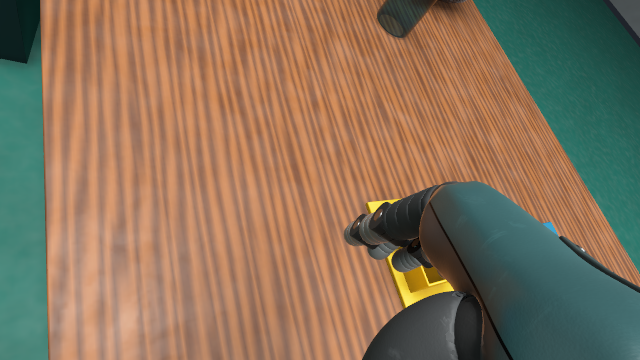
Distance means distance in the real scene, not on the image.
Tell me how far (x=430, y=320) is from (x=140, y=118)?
1.448 feet

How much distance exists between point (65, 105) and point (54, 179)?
0.091m

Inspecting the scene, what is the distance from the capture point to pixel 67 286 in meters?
0.338

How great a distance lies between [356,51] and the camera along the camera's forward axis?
72.4cm

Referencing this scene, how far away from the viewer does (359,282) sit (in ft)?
1.585

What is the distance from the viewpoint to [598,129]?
10.774 feet

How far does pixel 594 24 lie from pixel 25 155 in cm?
622.5

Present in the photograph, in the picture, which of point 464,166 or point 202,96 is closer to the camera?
point 202,96

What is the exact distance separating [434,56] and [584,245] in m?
0.506

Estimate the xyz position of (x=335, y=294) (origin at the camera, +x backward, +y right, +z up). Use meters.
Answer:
(-0.459, 0.019, -0.138)

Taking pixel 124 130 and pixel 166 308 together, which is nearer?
pixel 166 308

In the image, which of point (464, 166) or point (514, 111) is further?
point (514, 111)

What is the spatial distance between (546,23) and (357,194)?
4.511 metres

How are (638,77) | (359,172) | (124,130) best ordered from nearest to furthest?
(124,130) → (359,172) → (638,77)

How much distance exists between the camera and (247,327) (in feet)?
1.291

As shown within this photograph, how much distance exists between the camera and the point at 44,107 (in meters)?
0.403

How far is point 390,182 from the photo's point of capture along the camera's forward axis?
23.50 inches

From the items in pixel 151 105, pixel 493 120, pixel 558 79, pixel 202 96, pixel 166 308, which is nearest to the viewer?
pixel 166 308

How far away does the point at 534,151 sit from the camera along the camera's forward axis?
0.869 meters

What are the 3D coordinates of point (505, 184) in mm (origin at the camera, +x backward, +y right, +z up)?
(-748, 364, -9)

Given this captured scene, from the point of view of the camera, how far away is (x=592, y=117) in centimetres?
335.3

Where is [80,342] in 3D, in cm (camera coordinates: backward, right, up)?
(-32.4, -20.4, -13.8)

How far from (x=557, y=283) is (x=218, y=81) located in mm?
516
